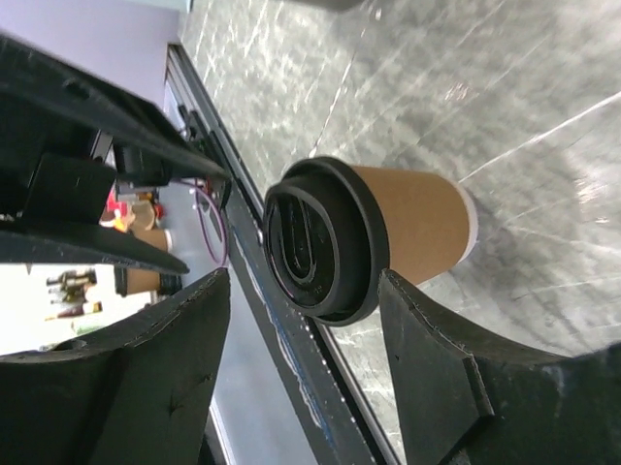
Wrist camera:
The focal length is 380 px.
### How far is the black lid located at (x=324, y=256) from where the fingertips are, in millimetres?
35 mm

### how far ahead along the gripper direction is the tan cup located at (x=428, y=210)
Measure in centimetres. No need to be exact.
5 cm

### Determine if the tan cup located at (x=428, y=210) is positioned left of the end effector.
no

